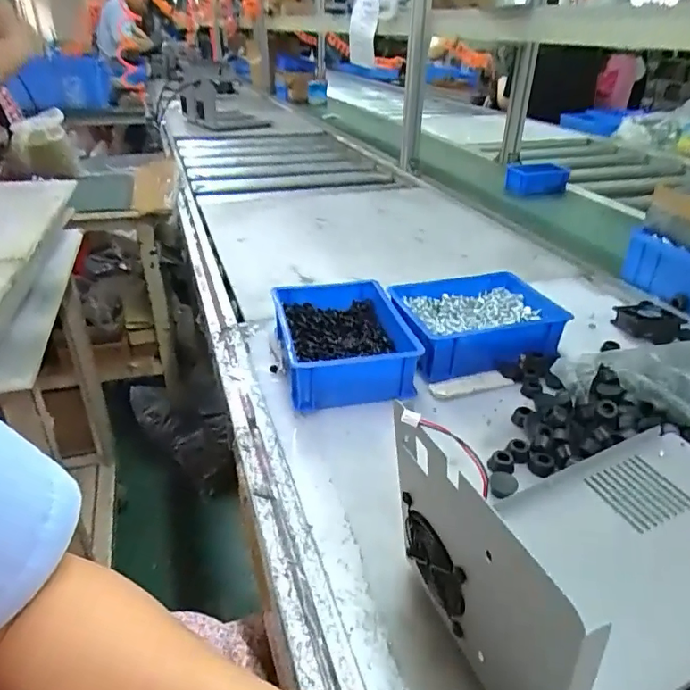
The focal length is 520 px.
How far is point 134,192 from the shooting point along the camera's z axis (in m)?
1.250

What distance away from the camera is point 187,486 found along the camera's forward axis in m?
1.493

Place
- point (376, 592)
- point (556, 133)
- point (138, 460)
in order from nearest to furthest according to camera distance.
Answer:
point (376, 592), point (138, 460), point (556, 133)

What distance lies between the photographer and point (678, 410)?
0.485 m

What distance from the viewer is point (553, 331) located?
2.089 feet

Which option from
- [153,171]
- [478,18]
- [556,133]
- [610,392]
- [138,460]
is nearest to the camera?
[610,392]

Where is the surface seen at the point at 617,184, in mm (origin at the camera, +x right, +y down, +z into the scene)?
(863, -509, 1659)

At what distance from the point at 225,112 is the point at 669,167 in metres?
1.798

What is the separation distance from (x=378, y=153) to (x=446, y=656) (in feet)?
5.351

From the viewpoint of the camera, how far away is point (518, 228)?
1182 millimetres

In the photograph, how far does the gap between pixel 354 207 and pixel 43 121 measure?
2.551ft

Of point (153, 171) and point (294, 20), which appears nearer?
point (153, 171)

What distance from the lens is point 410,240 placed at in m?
1.053

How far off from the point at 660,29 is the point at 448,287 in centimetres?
44.8

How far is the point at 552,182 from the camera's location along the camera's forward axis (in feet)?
4.595

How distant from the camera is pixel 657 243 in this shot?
0.837m

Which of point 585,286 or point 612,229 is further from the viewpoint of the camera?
point 612,229

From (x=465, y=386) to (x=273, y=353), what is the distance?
243 millimetres

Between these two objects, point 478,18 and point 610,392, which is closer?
point 610,392

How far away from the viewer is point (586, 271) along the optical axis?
0.943 meters

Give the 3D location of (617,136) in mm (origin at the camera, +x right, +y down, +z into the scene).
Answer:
(1165, -894, 2240)

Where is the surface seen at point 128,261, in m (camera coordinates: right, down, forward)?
(-0.651, -0.250, 1.578)

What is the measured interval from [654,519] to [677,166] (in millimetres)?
1881
